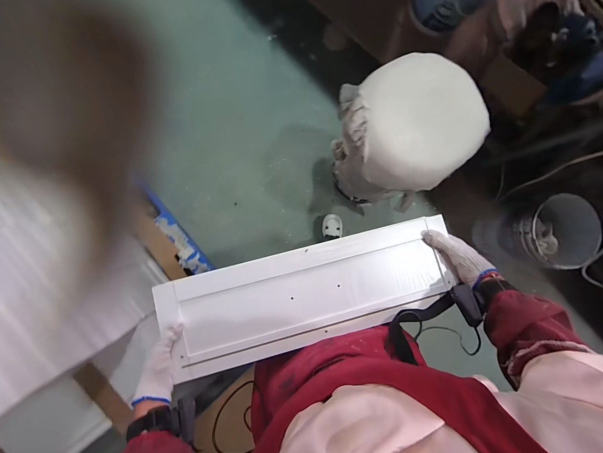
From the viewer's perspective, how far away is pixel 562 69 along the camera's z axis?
3.474 feet

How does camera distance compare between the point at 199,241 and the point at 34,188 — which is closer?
the point at 34,188

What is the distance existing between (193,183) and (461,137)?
3.507 feet

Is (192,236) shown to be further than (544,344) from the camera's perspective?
Yes

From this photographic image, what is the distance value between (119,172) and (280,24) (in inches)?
40.74

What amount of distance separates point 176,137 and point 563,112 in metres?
1.782

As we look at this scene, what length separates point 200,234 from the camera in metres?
1.167

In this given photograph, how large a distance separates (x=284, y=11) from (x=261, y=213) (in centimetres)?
98.3

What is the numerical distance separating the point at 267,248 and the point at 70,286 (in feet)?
2.357

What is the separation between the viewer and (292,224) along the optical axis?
125.7 cm

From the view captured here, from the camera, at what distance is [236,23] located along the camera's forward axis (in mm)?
1242

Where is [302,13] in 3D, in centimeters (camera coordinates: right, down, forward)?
(0.3, -102.0, 122.8)

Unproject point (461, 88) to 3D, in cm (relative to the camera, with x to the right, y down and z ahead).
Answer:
(40.6, -35.1, 65.3)

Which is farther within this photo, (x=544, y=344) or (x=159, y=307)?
(x=159, y=307)

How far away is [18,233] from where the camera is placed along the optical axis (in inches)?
24.06

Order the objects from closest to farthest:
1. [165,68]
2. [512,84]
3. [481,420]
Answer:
[481,420], [512,84], [165,68]

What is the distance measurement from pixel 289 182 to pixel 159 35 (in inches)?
33.68

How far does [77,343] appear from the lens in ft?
1.748

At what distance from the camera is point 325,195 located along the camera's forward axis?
1264 mm

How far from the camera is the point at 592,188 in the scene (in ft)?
3.321

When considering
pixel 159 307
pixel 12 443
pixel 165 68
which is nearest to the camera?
pixel 159 307

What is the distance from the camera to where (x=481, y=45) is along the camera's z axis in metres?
1.200

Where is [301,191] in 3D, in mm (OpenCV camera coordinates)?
(1, -171, 1261)
